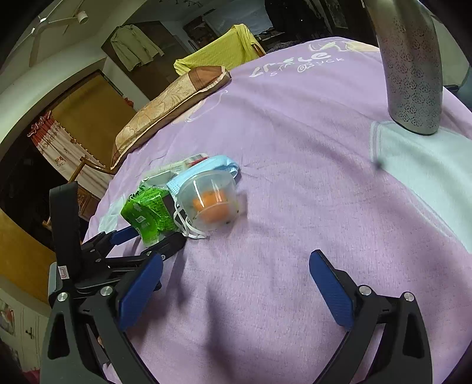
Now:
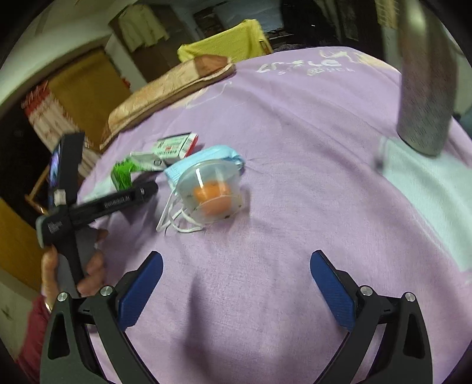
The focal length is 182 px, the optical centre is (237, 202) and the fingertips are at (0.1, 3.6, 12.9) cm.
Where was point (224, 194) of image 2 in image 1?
[220, 201]
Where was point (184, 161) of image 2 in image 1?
[183, 173]
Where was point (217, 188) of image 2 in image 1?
[213, 196]
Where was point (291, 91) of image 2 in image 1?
[283, 91]
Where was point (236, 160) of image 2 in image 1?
[231, 168]
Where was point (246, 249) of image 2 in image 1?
[246, 251]
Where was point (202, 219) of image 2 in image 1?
[203, 226]
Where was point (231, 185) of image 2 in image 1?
[226, 192]
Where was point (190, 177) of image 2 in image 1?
[188, 188]
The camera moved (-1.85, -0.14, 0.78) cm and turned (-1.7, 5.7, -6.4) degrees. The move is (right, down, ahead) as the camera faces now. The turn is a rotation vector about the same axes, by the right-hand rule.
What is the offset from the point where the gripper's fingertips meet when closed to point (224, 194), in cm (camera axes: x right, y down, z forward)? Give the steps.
Match in image 1: (220, 201)
Lens distortion: small
Without the rotation = (220, 201) rotated by (1.7, -5.7, 6.4) degrees = (202, 193)
Disparity in x = 202 - 224 = -22 px
Pixels from centre = 202 - 237 = -35 px
Depth = (focal length * move right - pixels from centre * move ahead) / disparity = (182 * (-1.85) - (-35) * 0.78) / (-22) = (-336.7 - (-27.3)) / (-22) = -309.4 / (-22) = 14.1 cm
Right of the camera = (x - centre x) * depth / focal length = (224 - 237) * 14.1 / 182 = -1.0 cm
Down from the camera = (y - centre y) * depth / focal length = (194 - 202) * 14.1 / 182 = -0.6 cm
Offset = (right, down, depth) - fingertips = (-1.0, -0.6, 14.1) - (0.1, 3.6, 12.9) = (-1.1, -4.2, 1.2) cm
Between the fingers? no
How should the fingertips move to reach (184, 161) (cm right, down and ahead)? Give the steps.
Match in image 1: (183, 173)
Lens distortion: small
Without the rotation = (183, 173) rotated by (1.7, -5.7, 6.4) degrees = (166, 159)
Disparity in x = 166 - 184 = -18 px
Pixels from centre = 166 - 237 = -71 px
Depth = (focal length * move right - pixels from centre * move ahead) / disparity = (182 * (-1.85) - (-71) * 0.78) / (-18) = (-336.7 - (-55.38)) / (-18) = -281.32 / (-18) = 15.6 cm
Right of the camera ~ -4.8 cm
Down from the camera ~ -3.7 cm
Offset = (right, down, depth) - fingertips = (-4.8, -3.7, 15.6) - (0.1, 3.6, 12.9) = (-4.9, -7.3, 2.7) cm
Between the fingers? no
